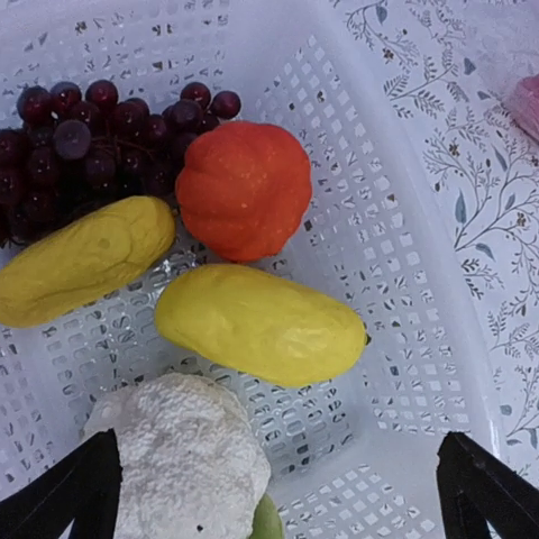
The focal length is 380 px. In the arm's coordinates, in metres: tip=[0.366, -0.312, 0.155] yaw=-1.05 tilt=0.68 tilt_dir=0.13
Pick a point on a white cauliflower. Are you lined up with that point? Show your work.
White cauliflower: pixel (195, 466)
Going straight down, the gripper lands at: (224, 397)
Offset right in the image ≈ -0.017 m
Offset up in the image ≈ -0.028 m
Image right, in the arm's axes = (cos(yaw), sin(yaw)) = (cos(-1.05), sin(-1.05)) = (0.498, -0.867)
Image up, in the arm's axes = (-sin(yaw), cos(yaw)) = (0.867, 0.498)
Move = offset right × image right + offset up × image up = -0.017 × (0.498, -0.867) + (-0.028) × (0.867, 0.498) = (-0.033, 0.001) m
Goal = tip + move = (0.366, -0.312) + (-0.033, 0.001) = (0.333, -0.311) m
Length of the move = √((-0.033)² + 0.001²) = 0.033 m
Lined up (within 0.02 m)? 0.033 ≥ 0.02, so no
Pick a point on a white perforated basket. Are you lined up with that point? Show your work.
White perforated basket: pixel (350, 442)
Going straight down, the gripper lands at: (224, 397)
Offset right in the image ≈ 0.097 m
Offset up in the image ≈ -0.048 m
Image right, in the arm's axes = (cos(yaw), sin(yaw)) = (cos(-1.05), sin(-1.05)) = (0.498, -0.867)
Image up, in the arm's axes = (-sin(yaw), cos(yaw)) = (0.867, 0.498)
Move = offset right × image right + offset up × image up = 0.097 × (0.498, -0.867) + (-0.048) × (0.867, 0.498) = (0.007, -0.108) m
Goal = tip + move = (0.366, -0.312) + (0.007, -0.108) = (0.373, -0.420) m
Length of the move = √(0.007² + (-0.108)²) = 0.108 m
Lined up (within 0.02 m)? 0.108 ≥ 0.02, so no
